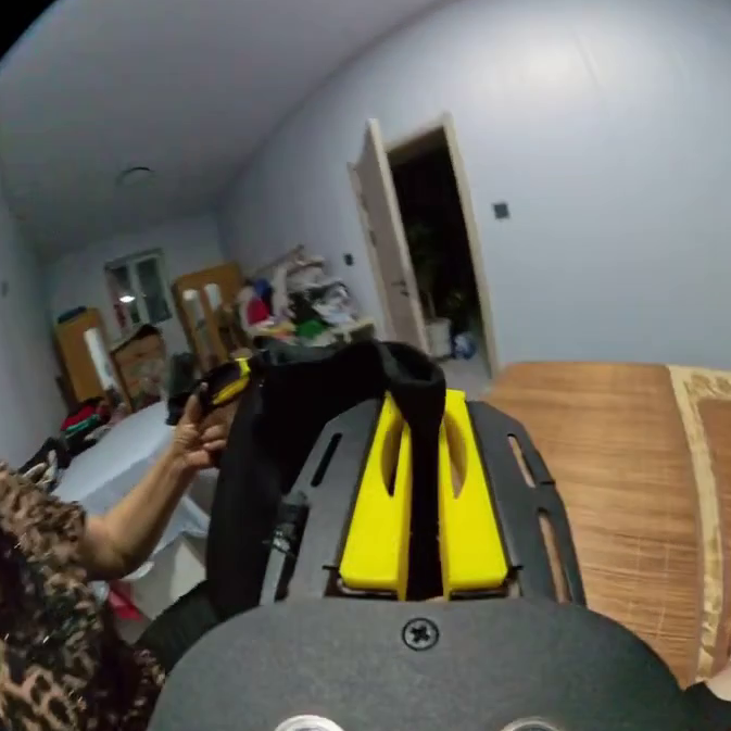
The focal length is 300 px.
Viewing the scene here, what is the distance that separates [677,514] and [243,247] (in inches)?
285.32

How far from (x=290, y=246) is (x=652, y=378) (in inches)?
202.42

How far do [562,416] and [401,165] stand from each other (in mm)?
3765

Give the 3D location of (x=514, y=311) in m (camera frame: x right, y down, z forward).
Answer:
(1.423, -0.563, 2.689)

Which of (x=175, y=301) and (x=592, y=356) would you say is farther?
(x=175, y=301)

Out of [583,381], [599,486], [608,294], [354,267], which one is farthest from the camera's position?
[354,267]

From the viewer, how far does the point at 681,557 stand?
40.8 centimetres

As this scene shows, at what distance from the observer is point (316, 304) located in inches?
158.21

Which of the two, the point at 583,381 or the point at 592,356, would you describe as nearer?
the point at 583,381

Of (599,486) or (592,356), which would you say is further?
(592,356)

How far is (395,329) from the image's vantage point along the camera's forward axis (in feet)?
12.893

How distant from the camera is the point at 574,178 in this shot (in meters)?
1.865

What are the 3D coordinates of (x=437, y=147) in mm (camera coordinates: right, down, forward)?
(710, -2608, 3039)

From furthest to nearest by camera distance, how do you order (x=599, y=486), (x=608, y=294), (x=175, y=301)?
(x=175, y=301), (x=608, y=294), (x=599, y=486)

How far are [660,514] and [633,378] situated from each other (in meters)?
1.079

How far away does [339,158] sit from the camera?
11.747ft

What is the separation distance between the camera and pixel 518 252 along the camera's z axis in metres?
2.479

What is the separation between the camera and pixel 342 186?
3.728 metres

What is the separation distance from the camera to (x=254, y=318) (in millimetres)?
4441

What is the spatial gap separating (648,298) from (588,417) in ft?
4.931

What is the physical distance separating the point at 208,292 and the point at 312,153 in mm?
3584

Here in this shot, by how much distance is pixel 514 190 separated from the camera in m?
2.304

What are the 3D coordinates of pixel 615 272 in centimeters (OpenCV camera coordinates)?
(196.8, -84.3, 185.4)
